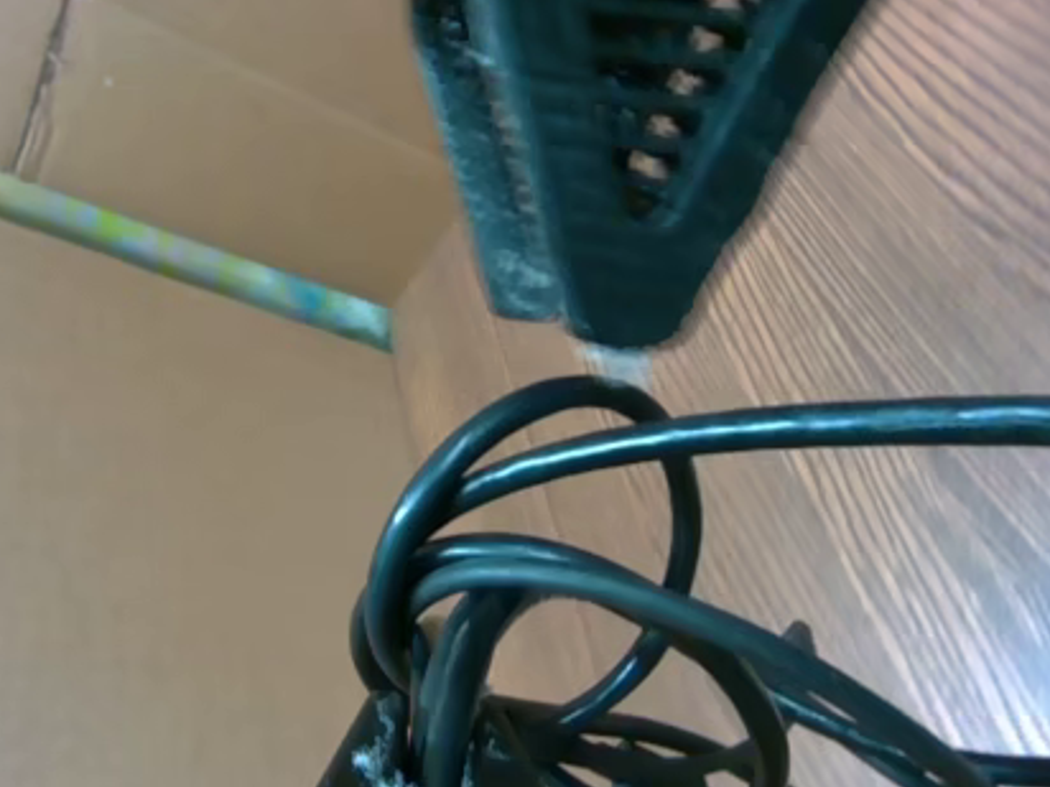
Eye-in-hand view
Operator: Tell me the actual length of the cardboard at (189, 143).
A. 16.7 inches
B. 36.0 inches
Robot: A.
Operator: The cardboard at (189, 143) — depth?
A. 5.2 inches
B. 17.8 inches
C. 9.6 inches
D. 32.9 inches
Robot: D.
